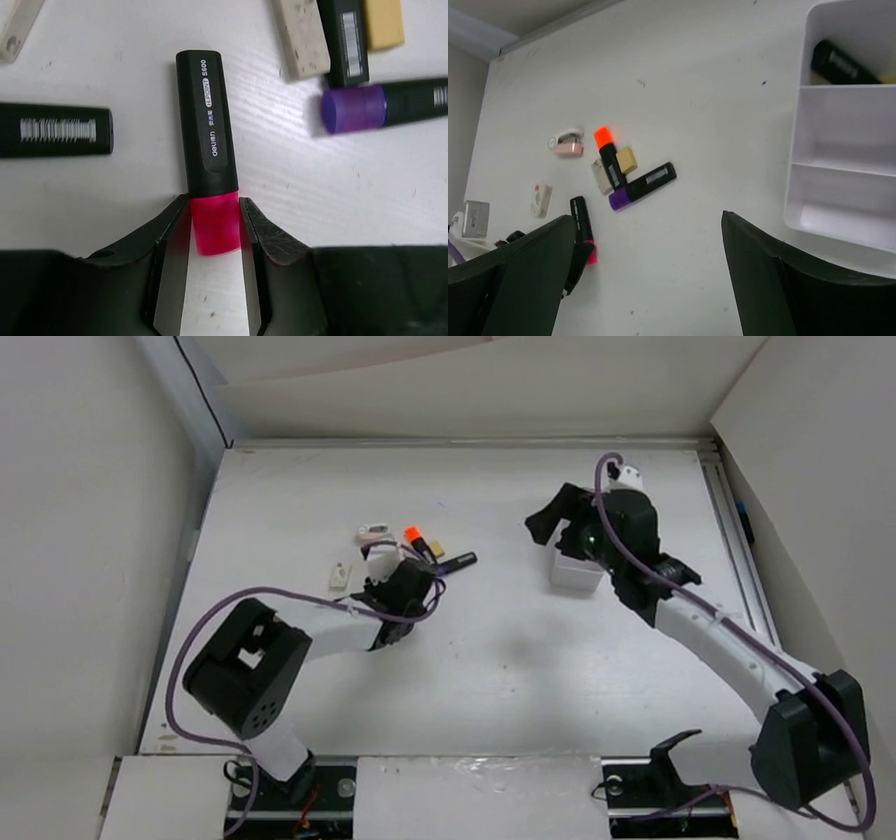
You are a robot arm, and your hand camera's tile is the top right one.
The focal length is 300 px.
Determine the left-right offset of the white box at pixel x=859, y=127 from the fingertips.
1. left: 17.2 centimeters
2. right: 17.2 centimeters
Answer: 2. right: 17.2 centimeters
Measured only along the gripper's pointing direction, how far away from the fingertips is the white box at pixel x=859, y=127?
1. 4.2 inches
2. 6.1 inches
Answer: 1. 4.2 inches
